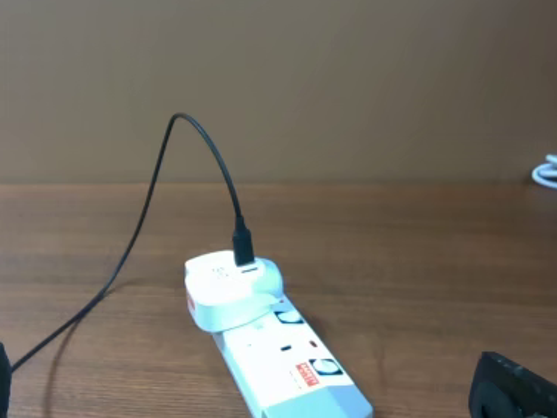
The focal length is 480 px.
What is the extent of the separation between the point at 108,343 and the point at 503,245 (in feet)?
1.27

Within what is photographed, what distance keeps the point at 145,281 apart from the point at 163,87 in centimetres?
26.7

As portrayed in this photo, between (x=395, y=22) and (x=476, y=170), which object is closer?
(x=395, y=22)

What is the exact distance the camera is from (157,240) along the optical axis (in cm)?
51.0

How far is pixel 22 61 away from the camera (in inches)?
22.66

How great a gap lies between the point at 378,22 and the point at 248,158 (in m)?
0.23

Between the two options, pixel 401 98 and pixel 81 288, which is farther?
pixel 401 98

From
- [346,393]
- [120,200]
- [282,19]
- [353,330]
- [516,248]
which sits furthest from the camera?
[120,200]

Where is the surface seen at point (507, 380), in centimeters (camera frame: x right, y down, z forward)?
(4.0, 3.0, 8.7)

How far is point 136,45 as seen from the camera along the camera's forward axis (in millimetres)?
567

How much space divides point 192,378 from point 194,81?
378 mm

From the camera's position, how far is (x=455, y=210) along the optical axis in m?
0.57

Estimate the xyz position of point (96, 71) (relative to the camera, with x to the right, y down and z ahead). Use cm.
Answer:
(-22.9, -17.3, 58.3)

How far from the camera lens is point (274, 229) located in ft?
1.74

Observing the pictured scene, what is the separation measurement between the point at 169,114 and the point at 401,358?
1.347 feet

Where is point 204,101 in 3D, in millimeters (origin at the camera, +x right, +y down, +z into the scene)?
(-94, -137, 600)

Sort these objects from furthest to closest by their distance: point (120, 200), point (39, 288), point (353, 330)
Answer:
point (120, 200)
point (39, 288)
point (353, 330)

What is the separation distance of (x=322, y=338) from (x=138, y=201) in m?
0.32

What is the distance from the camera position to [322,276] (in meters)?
0.45

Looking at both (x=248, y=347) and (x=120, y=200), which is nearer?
(x=248, y=347)

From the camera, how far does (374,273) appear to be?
0.46 m

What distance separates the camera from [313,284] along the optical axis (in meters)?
0.44

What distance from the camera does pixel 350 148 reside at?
24.82 inches
